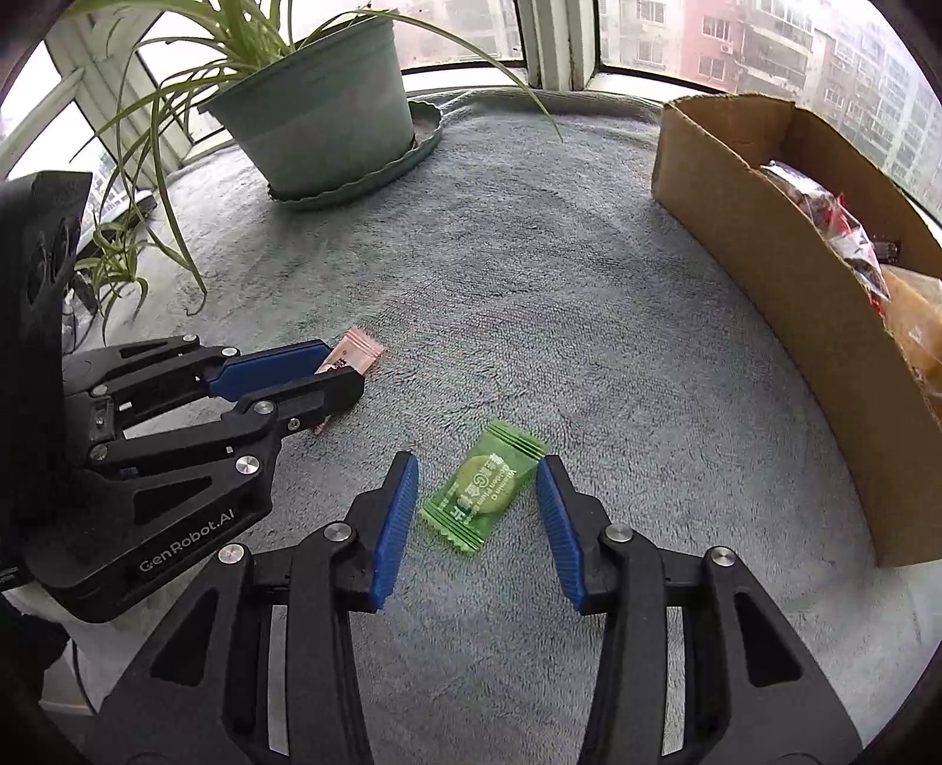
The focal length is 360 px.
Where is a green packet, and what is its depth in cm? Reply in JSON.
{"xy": [498, 466], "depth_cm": 12.4}
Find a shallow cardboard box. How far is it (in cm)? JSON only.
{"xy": [714, 142], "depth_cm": 10.3}
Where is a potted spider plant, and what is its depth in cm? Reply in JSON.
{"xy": [318, 110], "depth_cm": 15.6}
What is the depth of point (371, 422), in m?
0.144
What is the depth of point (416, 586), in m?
0.113
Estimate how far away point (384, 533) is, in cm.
7.7
